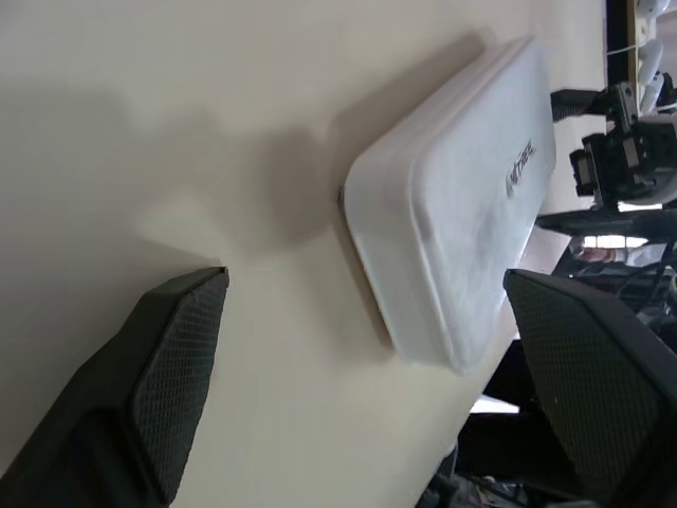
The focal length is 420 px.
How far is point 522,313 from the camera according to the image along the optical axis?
0.309 feet

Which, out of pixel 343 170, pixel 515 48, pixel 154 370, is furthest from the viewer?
pixel 515 48

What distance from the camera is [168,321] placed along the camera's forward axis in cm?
6.9

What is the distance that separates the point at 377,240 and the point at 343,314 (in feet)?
0.10

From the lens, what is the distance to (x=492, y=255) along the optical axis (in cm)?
15.9

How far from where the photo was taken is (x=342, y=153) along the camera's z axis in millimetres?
133

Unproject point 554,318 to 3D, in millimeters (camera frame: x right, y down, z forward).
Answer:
(41, 12, 79)

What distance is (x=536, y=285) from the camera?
87mm

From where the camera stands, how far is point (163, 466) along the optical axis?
6.5cm

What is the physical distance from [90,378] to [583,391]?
0.258ft

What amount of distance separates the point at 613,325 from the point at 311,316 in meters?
0.08

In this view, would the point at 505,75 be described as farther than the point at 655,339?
Yes

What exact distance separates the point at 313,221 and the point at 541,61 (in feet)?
0.58

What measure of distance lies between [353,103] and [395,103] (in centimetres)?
2.7

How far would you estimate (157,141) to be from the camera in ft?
0.29

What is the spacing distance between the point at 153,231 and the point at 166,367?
36 mm

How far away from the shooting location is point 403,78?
16.1 centimetres

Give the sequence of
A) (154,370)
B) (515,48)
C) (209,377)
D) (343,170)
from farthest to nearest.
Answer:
(515,48)
(343,170)
(209,377)
(154,370)

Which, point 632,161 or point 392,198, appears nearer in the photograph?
point 392,198

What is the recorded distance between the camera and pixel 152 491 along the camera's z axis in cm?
6.3

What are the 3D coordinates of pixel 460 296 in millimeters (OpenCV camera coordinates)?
(39, 13, 133)

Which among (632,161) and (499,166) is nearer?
(499,166)

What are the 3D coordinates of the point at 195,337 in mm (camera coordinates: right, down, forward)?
(-27, 15, 77)
